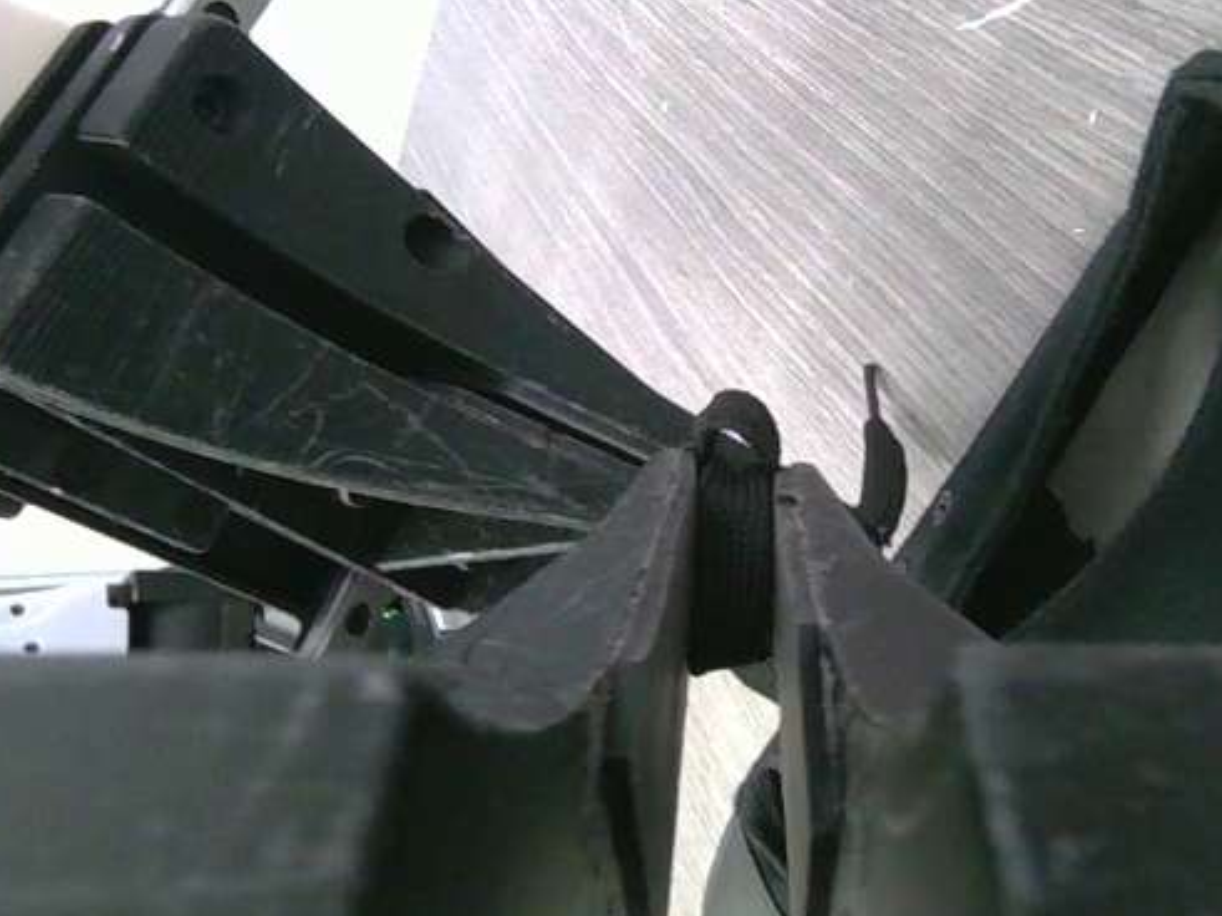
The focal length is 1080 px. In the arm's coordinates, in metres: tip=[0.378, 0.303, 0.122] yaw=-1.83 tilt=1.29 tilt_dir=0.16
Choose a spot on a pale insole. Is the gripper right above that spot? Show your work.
Pale insole: at (1123, 446)
Spot straight below the gripper: (980, 488)
Gap right in the picture ≈ 0.026 m
Gap up in the picture ≈ 0.005 m
Picture right, in the arm's axes = (cos(yaw), sin(yaw)) = (cos(-1.83), sin(-1.83)) = (-0.256, -0.967)
Picture up, in the arm's axes = (-sin(yaw), cos(yaw)) = (0.967, -0.256)
Move = gap right * picture right + gap up * picture up = 0.026 * (-0.256, -0.967) + 0.005 * (0.967, -0.256) = (-0.002, -0.026) m
New position = tip + move = (0.378, 0.303) + (-0.002, -0.026) = (0.376, 0.277) m
Length of the move = sqrt((-0.002)^2 + (-0.026)^2) = 0.026 m
Lined up (within 0.02 m)? 0.026 >= 0.02, so no
